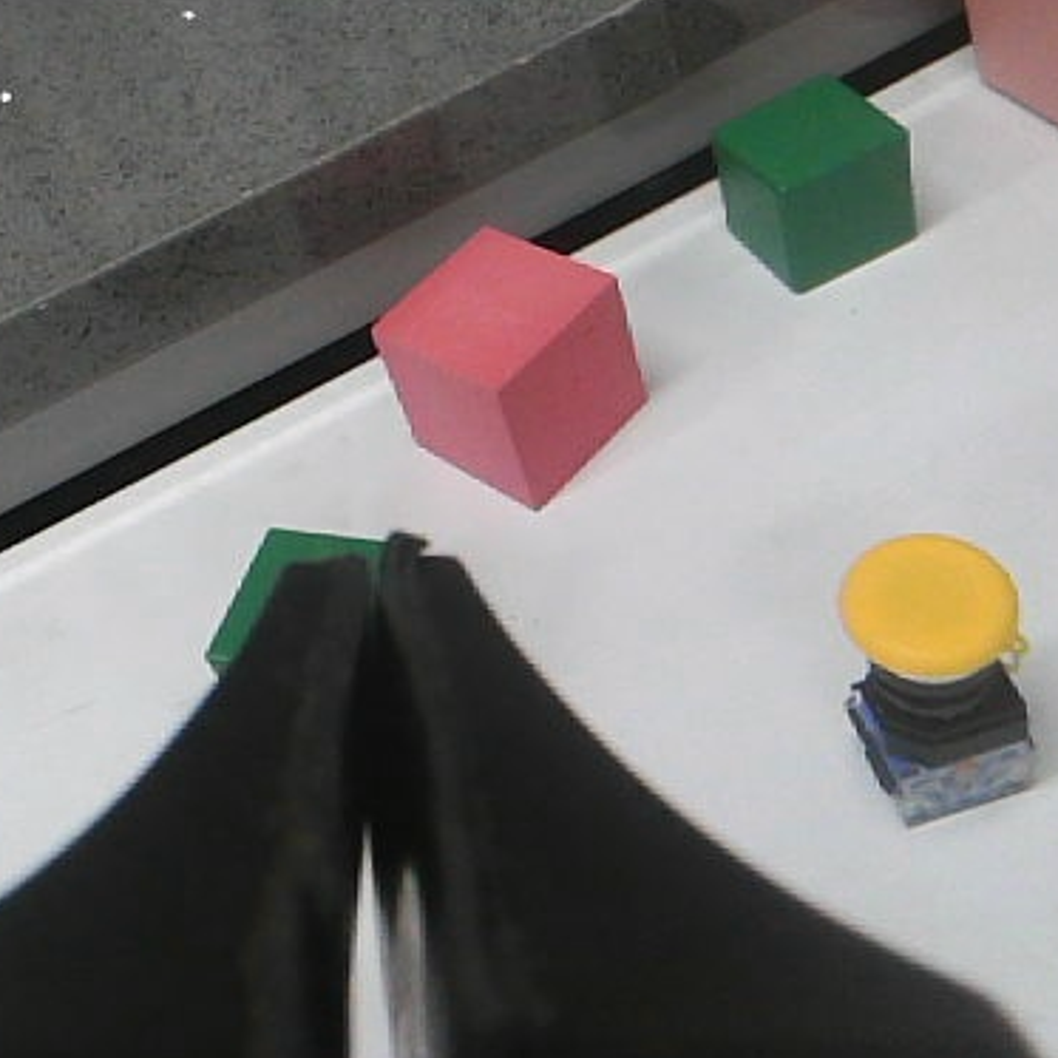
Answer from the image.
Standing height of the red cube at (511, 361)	6 centimetres.
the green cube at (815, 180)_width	7 centimetres.
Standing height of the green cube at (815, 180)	5 centimetres.
